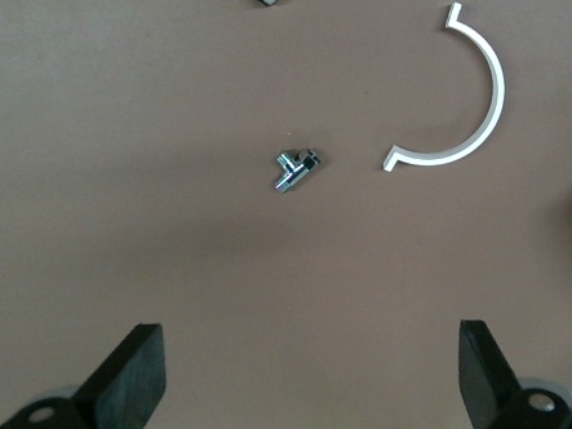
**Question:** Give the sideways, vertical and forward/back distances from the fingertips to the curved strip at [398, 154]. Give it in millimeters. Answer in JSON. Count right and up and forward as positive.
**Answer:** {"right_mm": 67, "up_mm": 16, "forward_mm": 395}

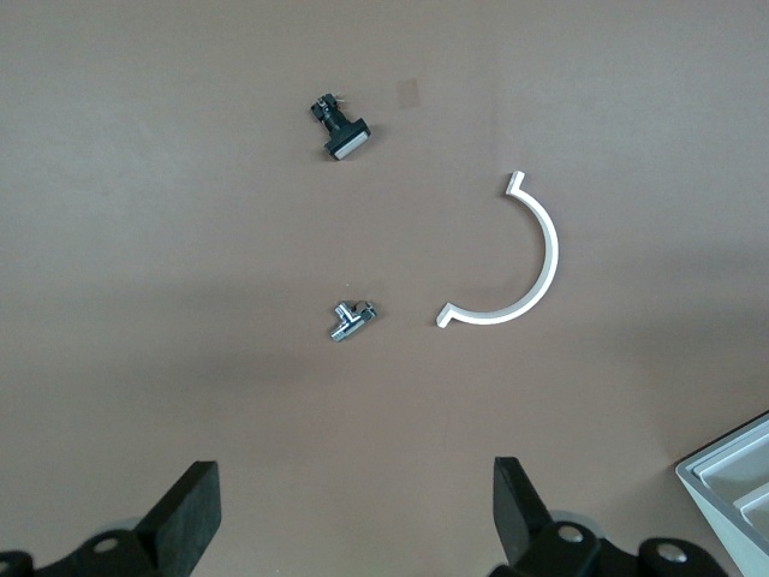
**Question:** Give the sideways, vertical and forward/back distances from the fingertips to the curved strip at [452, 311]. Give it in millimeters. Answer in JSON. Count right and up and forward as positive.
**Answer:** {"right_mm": 84, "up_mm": 8, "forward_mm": 379}

